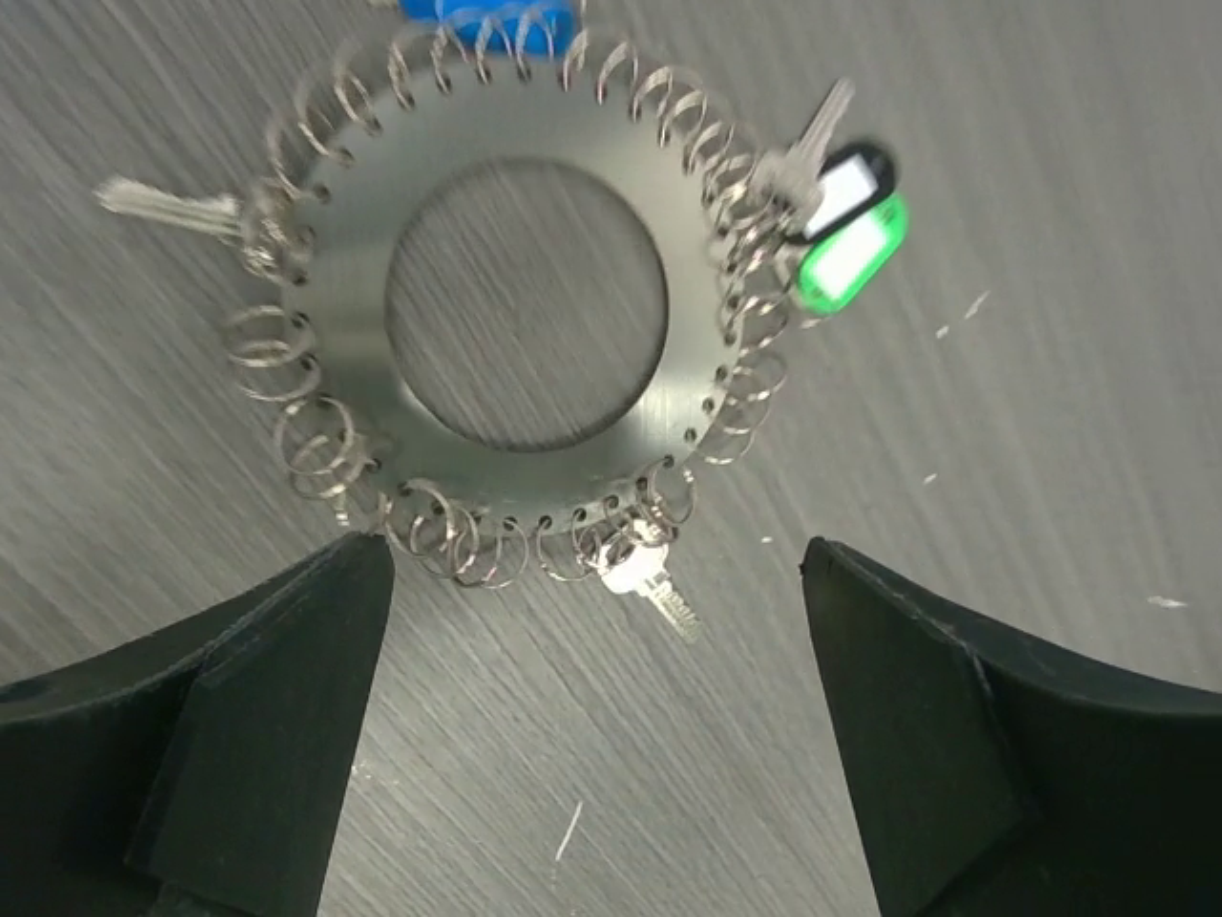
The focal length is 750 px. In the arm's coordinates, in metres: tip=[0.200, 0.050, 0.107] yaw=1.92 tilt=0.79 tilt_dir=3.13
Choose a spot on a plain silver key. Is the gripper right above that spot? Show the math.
Plain silver key: pixel (638, 574)
Going straight down, the gripper lands at: (501, 482)
Gap right in the image: about 0.046 m
Gap up in the image: about -0.035 m
Image right, in the arm's axes = (cos(yaw), sin(yaw)) = (cos(1.92), sin(1.92)) = (-0.342, 0.940)
Image up, in the arm's axes = (-sin(yaw), cos(yaw)) = (-0.940, -0.342)
Move = gap right * image right + gap up * image up = 0.046 * (-0.342, 0.940) + (-0.035) * (-0.940, -0.342) = (0.017, 0.055) m
Goal = tip + move = (0.200, 0.050) + (0.017, 0.055) = (0.217, 0.105) m
Length of the move = sqrt(0.017^2 + 0.055^2) = 0.058 m
Lined up (within 0.02 m)? 0.058 >= 0.02, so no
